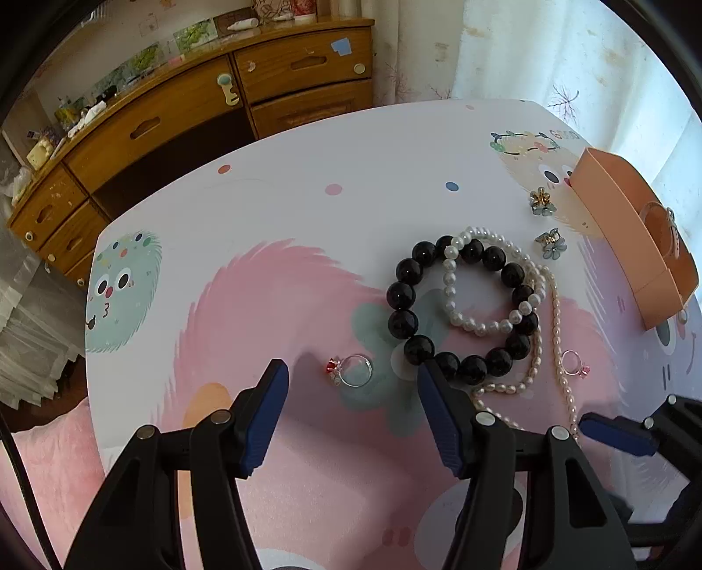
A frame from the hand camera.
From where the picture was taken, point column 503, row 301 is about 14.4 centimeters away.
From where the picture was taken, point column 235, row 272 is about 16.2 centimeters away.
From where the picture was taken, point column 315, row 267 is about 16.0 centimeters away.
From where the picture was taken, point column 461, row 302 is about 14.6 centimeters away.
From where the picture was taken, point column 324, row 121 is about 23.6 centimeters away.
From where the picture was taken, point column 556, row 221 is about 17.0 centimeters away.
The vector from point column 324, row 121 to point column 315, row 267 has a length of 18.2 centimeters.
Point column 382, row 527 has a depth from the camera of 9.7 centimeters.
